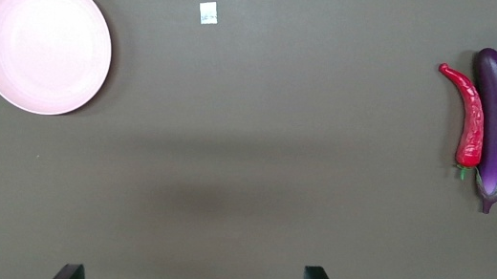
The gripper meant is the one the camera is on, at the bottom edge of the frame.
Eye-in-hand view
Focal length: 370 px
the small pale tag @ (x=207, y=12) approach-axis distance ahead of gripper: 0.399 meters
